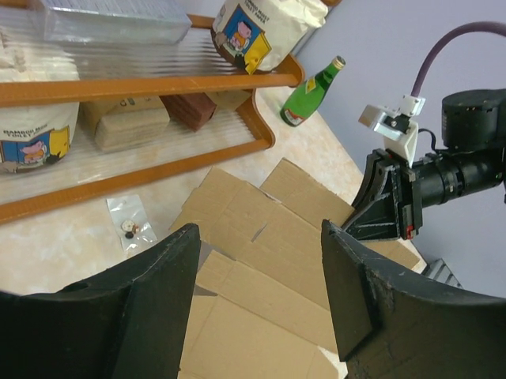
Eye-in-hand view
The distance from the fingertips to the box at (261,321) is 11.4 inches.
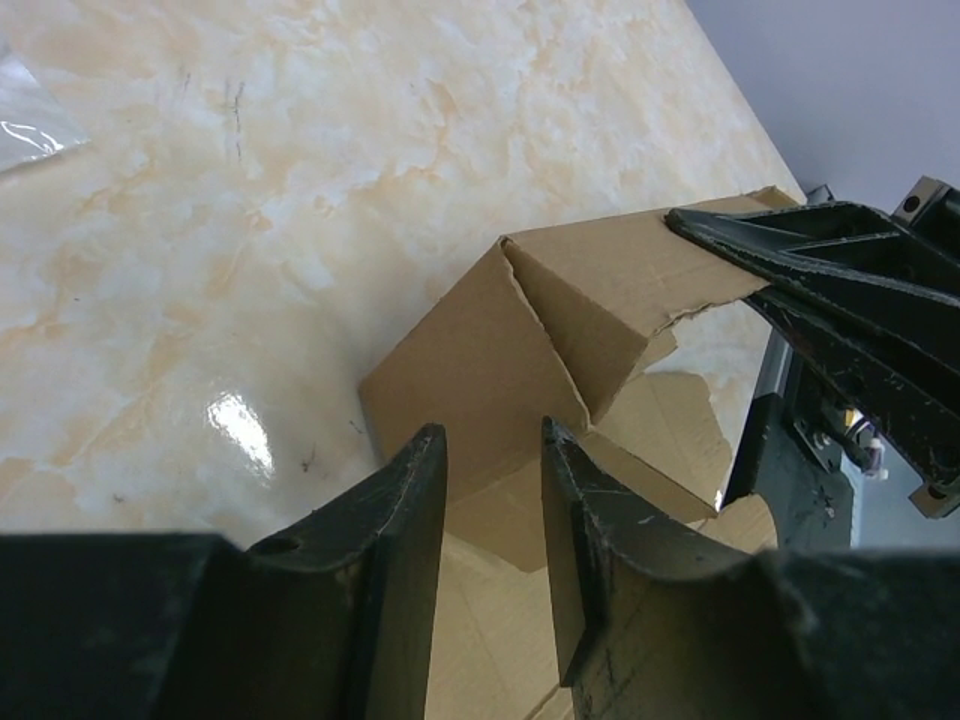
The distance from the fingertips to the paper box at (551,329) is 1.2 inches.
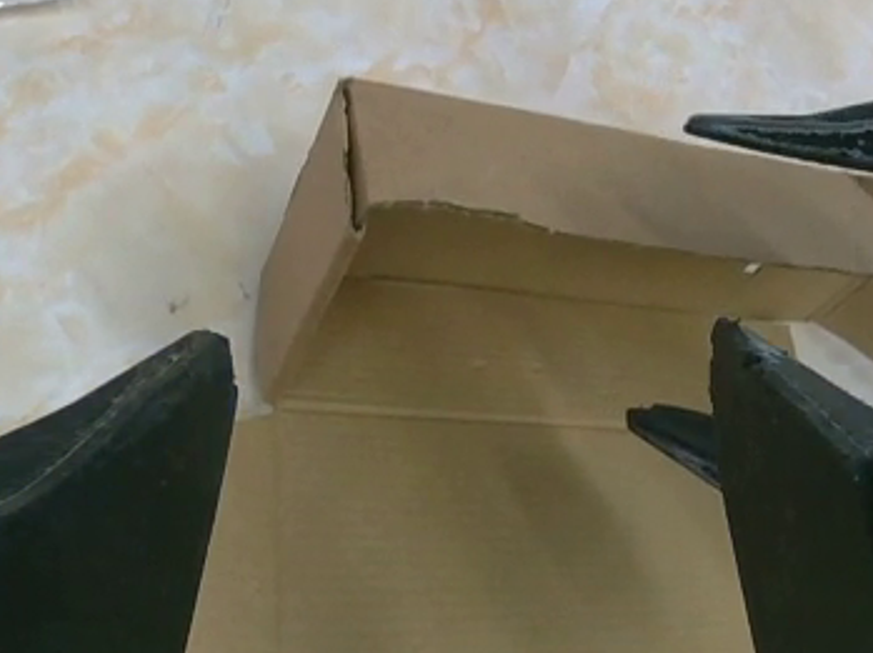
The distance from the fingertips to the cardboard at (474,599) is 7.0 inches.
